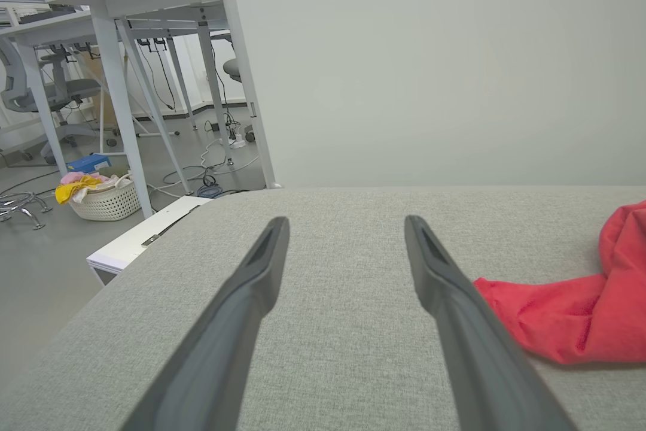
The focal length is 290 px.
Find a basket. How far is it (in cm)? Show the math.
Pixel: (107, 205)
Edge pixels: (100, 190), (112, 220)
Apparent span = √((112 − 100)² + (220 − 190)²) = 32 px
Physical span ≈ 13.5 cm
Depth = focal length × physical span / apparent span = 290 × 13.5 / 32 = 122.3 cm
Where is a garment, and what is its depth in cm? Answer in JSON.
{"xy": [634, 313], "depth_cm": 18.0}
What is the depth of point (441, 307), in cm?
7.7
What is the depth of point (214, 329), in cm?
6.3
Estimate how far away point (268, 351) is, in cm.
22.8
